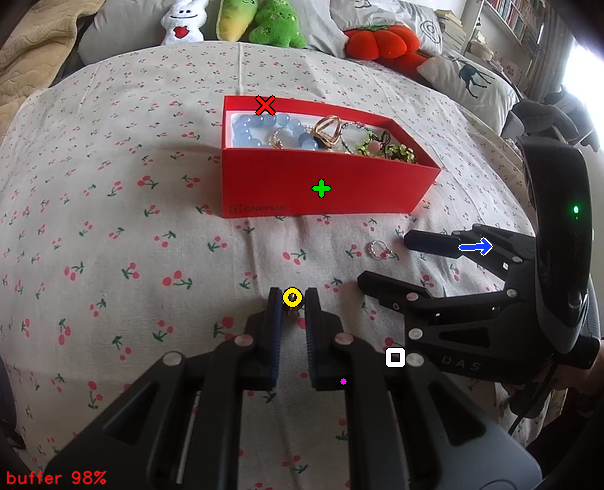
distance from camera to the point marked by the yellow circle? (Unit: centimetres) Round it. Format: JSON {"result_cm": 13}
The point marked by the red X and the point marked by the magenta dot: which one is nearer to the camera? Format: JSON {"result": "point marked by the magenta dot"}
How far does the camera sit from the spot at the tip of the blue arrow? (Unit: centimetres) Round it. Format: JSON {"result_cm": 12}
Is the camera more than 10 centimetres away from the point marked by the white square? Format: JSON {"result": false}
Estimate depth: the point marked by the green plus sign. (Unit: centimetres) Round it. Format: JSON {"result_cm": 16}
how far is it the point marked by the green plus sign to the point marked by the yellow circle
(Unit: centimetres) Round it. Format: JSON {"result_cm": 8}
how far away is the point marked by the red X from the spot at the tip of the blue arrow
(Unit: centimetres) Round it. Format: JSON {"result_cm": 22}
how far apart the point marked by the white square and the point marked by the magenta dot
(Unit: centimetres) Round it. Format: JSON {"result_cm": 2}
